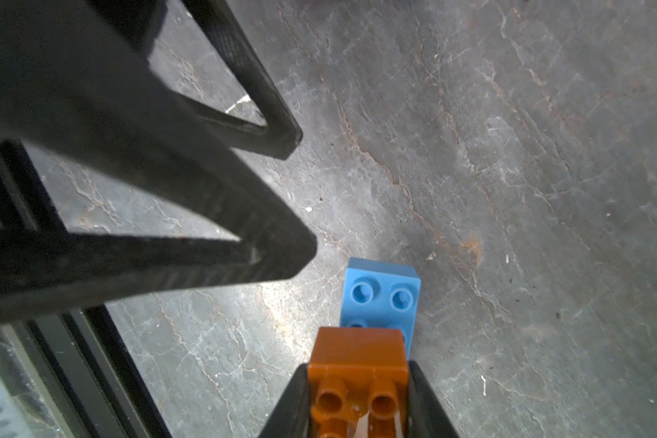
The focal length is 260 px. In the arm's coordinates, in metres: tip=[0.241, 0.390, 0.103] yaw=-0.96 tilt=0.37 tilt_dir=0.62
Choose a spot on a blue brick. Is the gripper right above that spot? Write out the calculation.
Blue brick: at (382, 286)
Going straight down, the gripper lands at: (357, 375)
Offset right in the picture ~ 0.010 m
Offset up in the picture ~ 0.027 m
Picture right, in the arm's axes = (cos(yaw), sin(yaw)) = (cos(-0.96), sin(-0.96)) = (0.574, -0.819)
Picture up, in the arm's axes = (-sin(yaw), cos(yaw)) = (0.819, 0.574)
Move = offset right * picture right + offset up * picture up = 0.010 * (0.574, -0.819) + 0.027 * (0.819, 0.574) = (0.028, 0.007) m
New position = tip + move = (0.241, 0.390) + (0.028, 0.007) = (0.269, 0.397) m
Distance to move = sqrt(0.028**2 + 0.007**2) = 0.029 m
Lined up (within 0.02 m)? 0.029 >= 0.02, so no
